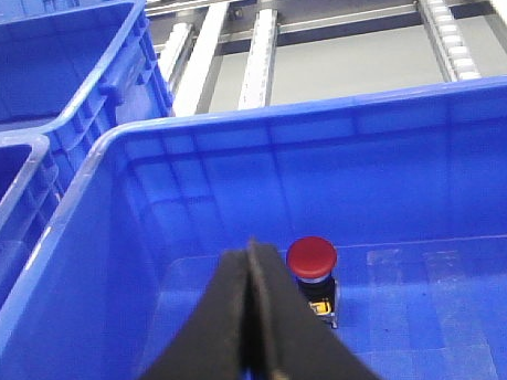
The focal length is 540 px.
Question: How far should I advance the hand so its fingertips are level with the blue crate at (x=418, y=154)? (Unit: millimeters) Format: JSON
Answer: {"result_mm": 314}

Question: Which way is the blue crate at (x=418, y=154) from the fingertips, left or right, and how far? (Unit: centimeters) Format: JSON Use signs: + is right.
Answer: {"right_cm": 14.0}

